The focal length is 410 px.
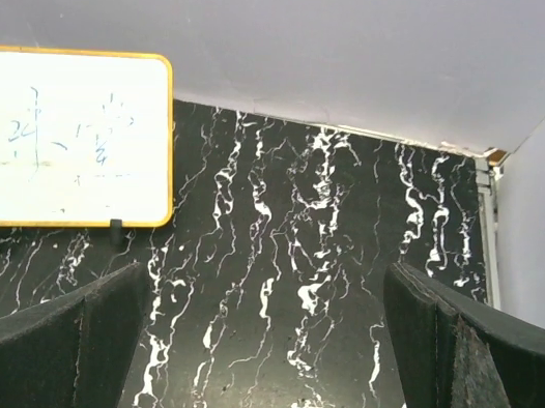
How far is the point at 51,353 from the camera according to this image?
0.084 meters

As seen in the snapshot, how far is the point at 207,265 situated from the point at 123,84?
244 mm

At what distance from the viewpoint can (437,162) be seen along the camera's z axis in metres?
0.642

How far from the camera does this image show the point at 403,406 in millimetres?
439

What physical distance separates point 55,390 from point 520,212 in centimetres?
63.2

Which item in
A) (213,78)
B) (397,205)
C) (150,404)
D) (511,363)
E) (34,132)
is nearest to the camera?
(511,363)

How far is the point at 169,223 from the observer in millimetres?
546

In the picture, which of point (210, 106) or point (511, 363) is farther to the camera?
point (210, 106)

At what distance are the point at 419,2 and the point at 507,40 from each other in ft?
0.405

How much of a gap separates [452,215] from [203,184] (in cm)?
36.4

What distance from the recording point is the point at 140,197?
508 mm

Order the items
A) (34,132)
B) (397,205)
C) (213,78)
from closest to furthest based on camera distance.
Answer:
(34,132) < (397,205) < (213,78)

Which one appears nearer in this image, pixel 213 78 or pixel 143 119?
pixel 143 119

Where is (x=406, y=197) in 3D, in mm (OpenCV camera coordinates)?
(199, -10, 599)

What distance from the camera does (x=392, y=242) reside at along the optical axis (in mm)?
554

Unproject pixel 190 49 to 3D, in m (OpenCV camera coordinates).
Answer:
(-0.121, -0.227, 0.614)

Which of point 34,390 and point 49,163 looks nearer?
point 34,390

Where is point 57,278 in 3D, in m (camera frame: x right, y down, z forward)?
(-0.258, 0.089, 0.493)

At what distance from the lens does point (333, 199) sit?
0.586 m

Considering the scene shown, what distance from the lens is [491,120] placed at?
605 millimetres

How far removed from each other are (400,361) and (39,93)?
522 mm

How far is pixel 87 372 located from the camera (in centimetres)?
10.0

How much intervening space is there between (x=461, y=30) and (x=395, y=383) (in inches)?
17.10
